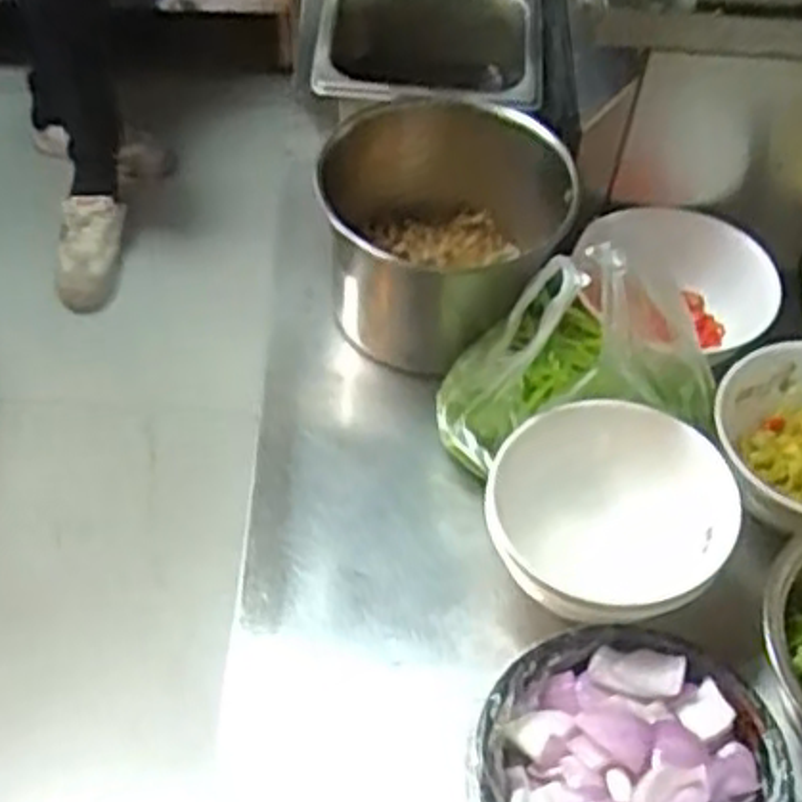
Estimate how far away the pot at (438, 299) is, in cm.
80.9
